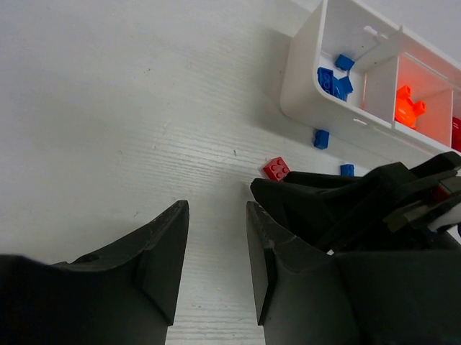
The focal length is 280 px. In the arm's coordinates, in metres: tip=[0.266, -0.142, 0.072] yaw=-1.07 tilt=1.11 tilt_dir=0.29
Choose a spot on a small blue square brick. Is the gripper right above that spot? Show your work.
Small blue square brick: pixel (348, 168)
Spot straight below the gripper: (189, 213)
Error right in the picture ≈ 0.153 m
Error up in the picture ≈ 0.043 m
Picture right, in the arm's axes = (cos(yaw), sin(yaw)) = (cos(-1.07), sin(-1.07)) = (0.480, -0.877)
Picture up, in the arm's axes = (-sin(yaw), cos(yaw)) = (0.877, 0.480)
Move = error right * picture right + error up * picture up = 0.153 * (0.480, -0.877) + 0.043 * (0.877, 0.480) = (0.111, -0.114) m
Target = tip + move = (0.266, -0.142) + (0.111, -0.114) = (0.377, -0.256) m
Length of the move = sqrt(0.111^2 + (-0.114)^2) = 0.159 m
Lined up (within 0.02 m)? 0.159 >= 0.02, so no
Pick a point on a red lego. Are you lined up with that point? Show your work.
Red lego: pixel (276, 169)
Spot straight below the gripper: (189, 213)
Error right in the picture ≈ 0.073 m
Error up in the picture ≈ 0.037 m
Picture right, in the arm's axes = (cos(yaw), sin(yaw)) = (cos(-1.07), sin(-1.07)) = (0.480, -0.877)
Picture up, in the arm's axes = (-sin(yaw), cos(yaw)) = (0.877, 0.480)
Move = error right * picture right + error up * picture up = 0.073 * (0.480, -0.877) + 0.037 * (0.877, 0.480) = (0.067, -0.046) m
Target = tip + move = (0.266, -0.142) + (0.067, -0.046) = (0.333, -0.188) m
Length of the move = sqrt(0.067^2 + (-0.046)^2) = 0.081 m
Lined up (within 0.02 m)? 0.081 >= 0.02, so no
